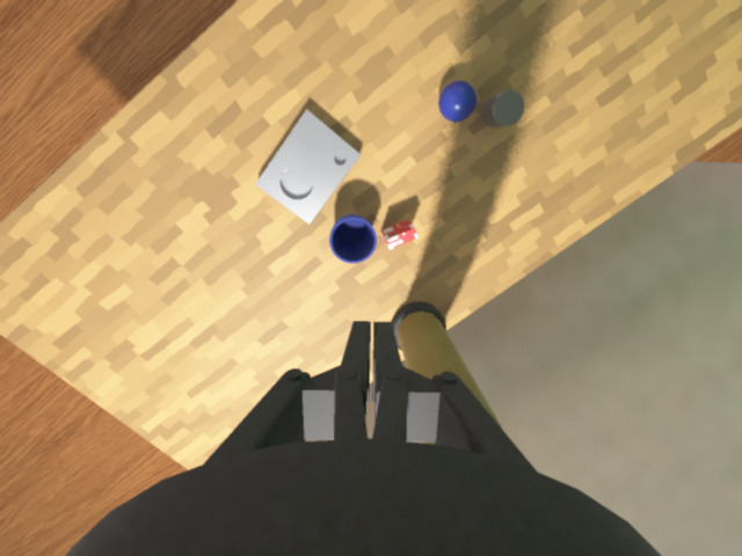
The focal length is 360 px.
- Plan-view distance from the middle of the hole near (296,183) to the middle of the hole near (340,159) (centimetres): 7 cm
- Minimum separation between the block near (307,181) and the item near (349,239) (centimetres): 3 cm
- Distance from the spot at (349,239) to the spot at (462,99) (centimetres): 23 cm
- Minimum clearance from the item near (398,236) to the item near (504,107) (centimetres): 17 cm
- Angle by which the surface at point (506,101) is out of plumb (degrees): 90°
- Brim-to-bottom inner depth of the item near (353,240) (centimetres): 6 cm
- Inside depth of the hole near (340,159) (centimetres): 1 cm
